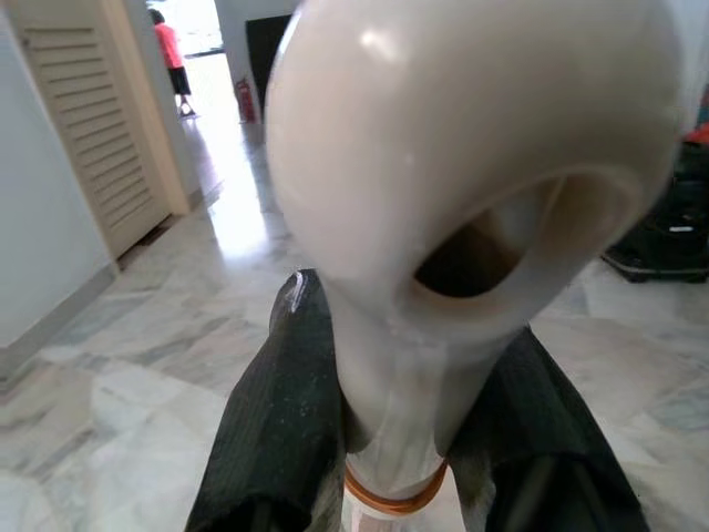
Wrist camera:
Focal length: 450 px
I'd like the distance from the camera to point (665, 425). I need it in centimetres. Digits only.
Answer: 96
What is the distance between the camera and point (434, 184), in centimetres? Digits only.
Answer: 5
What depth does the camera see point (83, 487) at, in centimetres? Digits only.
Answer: 100
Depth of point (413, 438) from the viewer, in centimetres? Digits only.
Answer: 7
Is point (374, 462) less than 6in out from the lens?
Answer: Yes.
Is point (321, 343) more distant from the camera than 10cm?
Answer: No.
